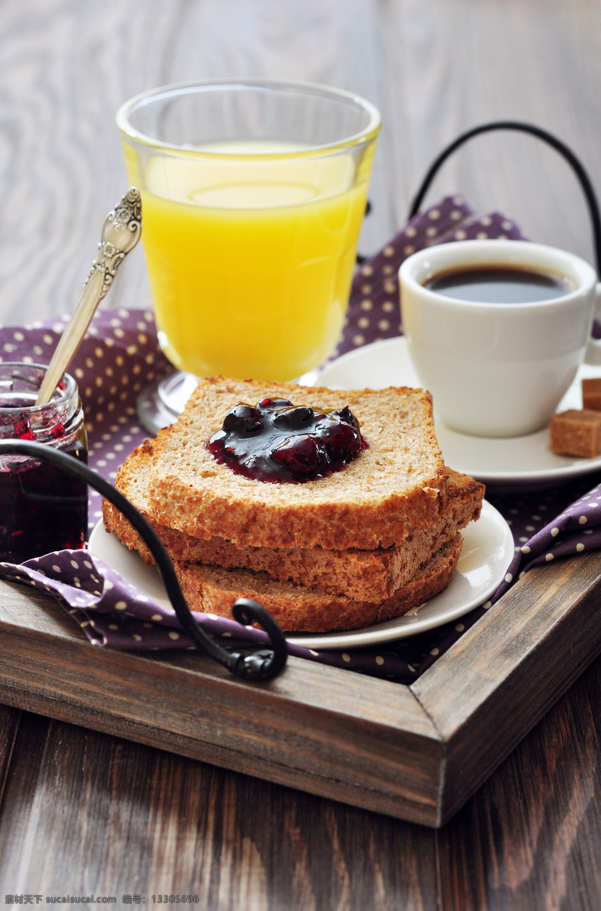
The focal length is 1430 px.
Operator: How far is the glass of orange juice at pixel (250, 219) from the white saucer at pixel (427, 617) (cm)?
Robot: 21 cm.
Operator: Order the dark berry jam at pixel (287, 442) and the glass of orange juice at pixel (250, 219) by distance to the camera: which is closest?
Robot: The dark berry jam.
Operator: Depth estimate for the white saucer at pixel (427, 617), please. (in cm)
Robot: 48 cm.
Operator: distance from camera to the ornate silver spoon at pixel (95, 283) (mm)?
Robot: 533 mm.
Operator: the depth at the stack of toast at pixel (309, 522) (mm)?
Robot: 470 mm.
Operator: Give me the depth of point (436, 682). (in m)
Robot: 0.44 m.
